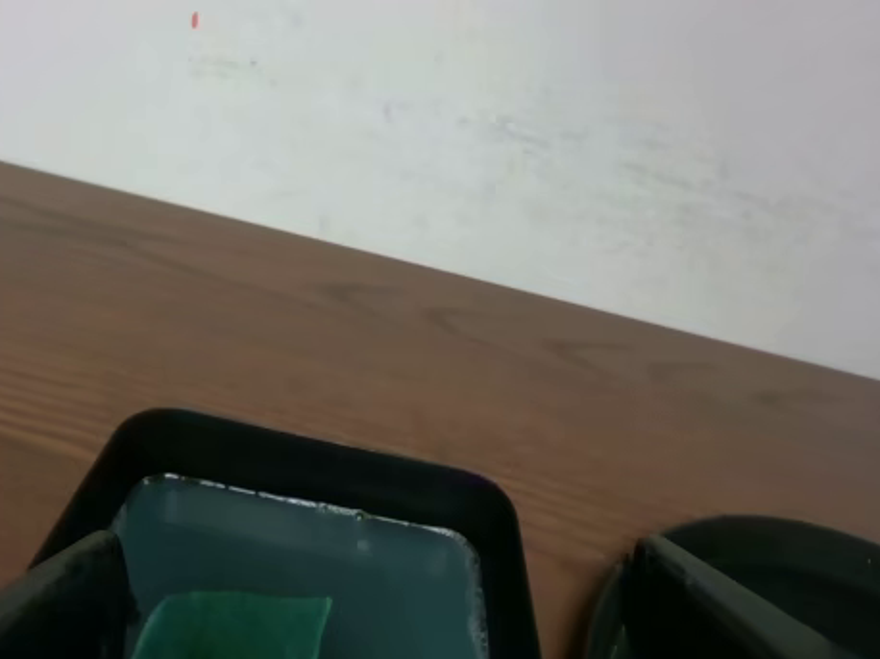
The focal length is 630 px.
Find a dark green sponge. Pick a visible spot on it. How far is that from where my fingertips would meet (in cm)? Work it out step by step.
Where the fingertips would meet: pixel (371, 567), depth: about 9.5 cm
Dark green sponge: pixel (225, 642), depth: about 22.0 cm
Ahead = object depth - fingertip depth = 22.0 - 9.5 = 12.5 cm
Right of the fingertips: about -5.3 cm
Down from the fingertips: about 7.1 cm
Total distance = sqrt(ahead^2 + right^2 + down^2) = sqrt(12.5^2 + (-5.3)^2 + 7.1^2) = 15.3 cm
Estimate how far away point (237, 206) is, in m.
0.594
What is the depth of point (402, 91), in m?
0.527
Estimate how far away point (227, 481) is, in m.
0.311
